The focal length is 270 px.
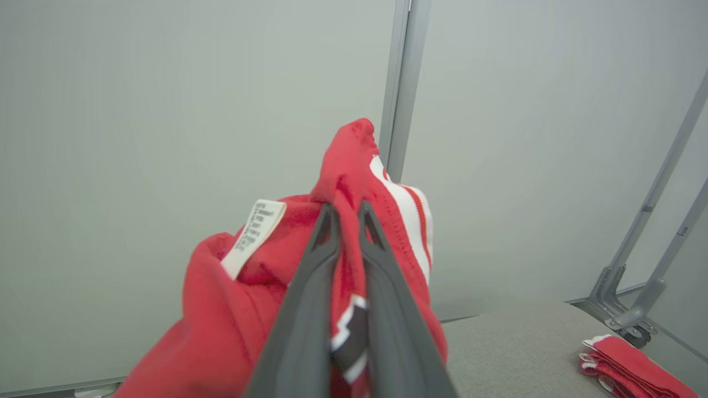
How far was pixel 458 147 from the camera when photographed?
65.3 cm

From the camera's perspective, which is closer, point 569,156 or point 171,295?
point 171,295

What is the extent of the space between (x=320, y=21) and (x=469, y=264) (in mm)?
752

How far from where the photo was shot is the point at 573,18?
584 millimetres

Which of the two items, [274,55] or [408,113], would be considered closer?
[274,55]

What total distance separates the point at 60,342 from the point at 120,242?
325mm

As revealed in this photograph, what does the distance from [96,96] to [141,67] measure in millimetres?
91

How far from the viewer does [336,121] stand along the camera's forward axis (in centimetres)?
55.7

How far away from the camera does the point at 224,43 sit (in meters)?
0.455

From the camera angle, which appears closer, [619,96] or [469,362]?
[469,362]

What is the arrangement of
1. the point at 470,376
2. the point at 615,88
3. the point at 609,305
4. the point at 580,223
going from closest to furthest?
the point at 470,376, the point at 615,88, the point at 580,223, the point at 609,305

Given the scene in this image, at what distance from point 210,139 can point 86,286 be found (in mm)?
424

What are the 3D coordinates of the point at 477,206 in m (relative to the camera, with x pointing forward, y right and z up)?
(0.745, 0.337, -0.022)

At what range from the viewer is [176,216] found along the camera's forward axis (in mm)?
550

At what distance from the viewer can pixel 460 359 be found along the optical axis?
49.2 centimetres

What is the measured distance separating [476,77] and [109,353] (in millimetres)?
1080

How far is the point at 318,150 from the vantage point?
1.872 feet

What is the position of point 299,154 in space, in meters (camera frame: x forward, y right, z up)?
(0.564, -0.113, 0.092)

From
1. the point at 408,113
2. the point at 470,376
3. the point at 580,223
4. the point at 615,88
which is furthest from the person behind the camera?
the point at 580,223

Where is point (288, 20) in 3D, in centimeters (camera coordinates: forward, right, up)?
(46.6, -11.4, 31.3)

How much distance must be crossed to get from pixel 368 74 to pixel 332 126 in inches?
4.91

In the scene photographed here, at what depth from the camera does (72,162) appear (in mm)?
462

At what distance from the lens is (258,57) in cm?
47.7
